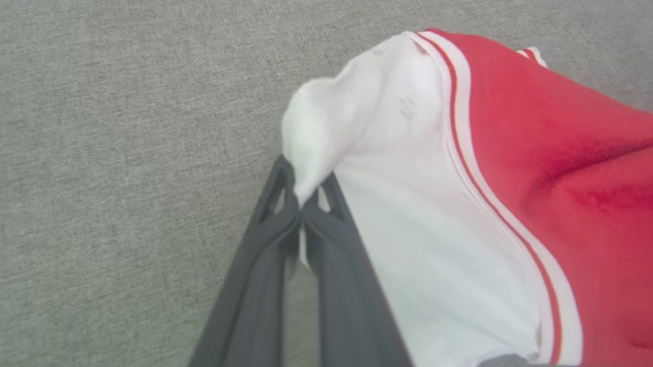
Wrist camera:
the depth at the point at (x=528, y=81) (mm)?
184mm, roughly.
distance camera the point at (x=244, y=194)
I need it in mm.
Around 173mm.
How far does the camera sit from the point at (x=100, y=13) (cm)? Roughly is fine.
About 19cm from the camera.
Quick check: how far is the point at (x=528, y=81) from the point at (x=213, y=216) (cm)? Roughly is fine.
Estimated: 17cm.
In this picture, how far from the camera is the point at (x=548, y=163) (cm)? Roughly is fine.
Around 19cm.
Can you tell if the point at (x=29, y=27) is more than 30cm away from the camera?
no
